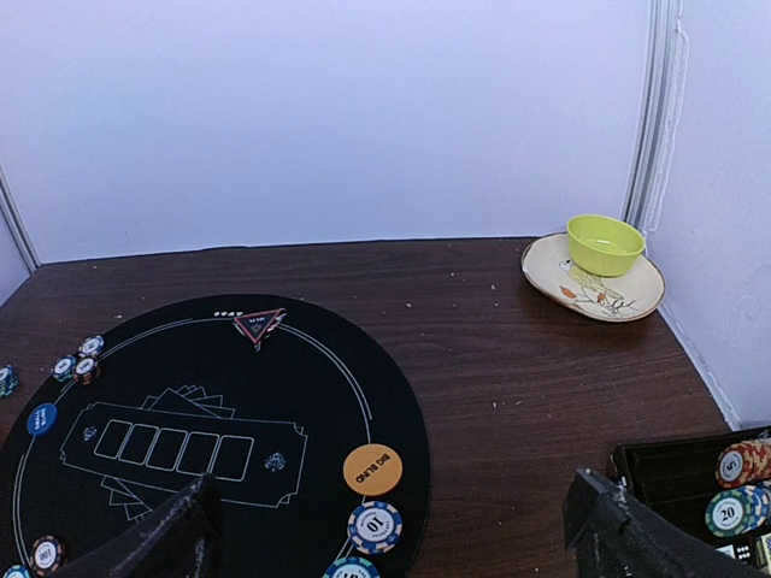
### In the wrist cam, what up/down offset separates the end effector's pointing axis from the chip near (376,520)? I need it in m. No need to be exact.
0.18 down

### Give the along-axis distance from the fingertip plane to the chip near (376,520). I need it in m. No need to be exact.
0.12

